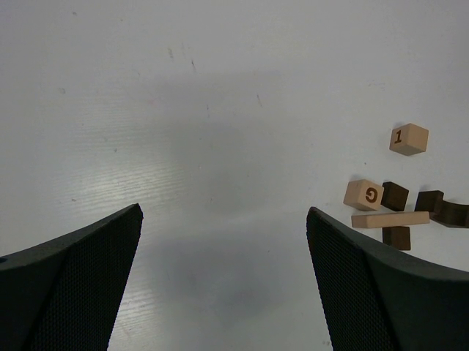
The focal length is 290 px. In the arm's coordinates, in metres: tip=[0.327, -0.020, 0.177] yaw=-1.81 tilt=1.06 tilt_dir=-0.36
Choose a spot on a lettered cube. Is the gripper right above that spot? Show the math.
Lettered cube: at (364, 194)
Where the gripper would land: (195, 218)
Gap right in the image ≈ 0.190 m
Gap up in the image ≈ 0.029 m
Image right, in the arm's axes = (cos(yaw), sin(yaw)) = (cos(-1.81), sin(-1.81)) = (-0.237, -0.972)
Image up, in the arm's axes = (-sin(yaw), cos(yaw)) = (0.972, -0.237)
Move = gap right · image right + gap up · image up = 0.190 · (-0.237, -0.972) + 0.029 · (0.972, -0.237) = (-0.017, -0.192) m
Target = tip + move = (0.327, -0.020) + (-0.017, -0.192) = (0.310, -0.212) m
Distance to move = √((-0.017)² + (-0.192)²) = 0.193 m
Lined up (within 0.02 m)? 0.193 ≥ 0.02, so no
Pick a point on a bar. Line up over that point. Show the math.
Bar: at (390, 218)
Where the gripper would land: (195, 218)
Gap right in the image ≈ 0.223 m
Gap up in the image ≈ 0.003 m
Image right, in the arm's axes = (cos(yaw), sin(yaw)) = (cos(-1.81), sin(-1.81)) = (-0.237, -0.972)
Image up, in the arm's axes = (-sin(yaw), cos(yaw)) = (0.972, -0.237)
Move = gap right · image right + gap up · image up = 0.223 · (-0.237, -0.972) + 0.003 · (0.972, -0.237) = (-0.050, -0.217) m
Target = tip + move = (0.327, -0.020) + (-0.050, -0.217) = (0.277, -0.237) m
Distance to move = √((-0.050)² + (-0.217)²) = 0.223 m
Lined up before the move (within 0.02 m)? 0.223 ≥ 0.02, so no
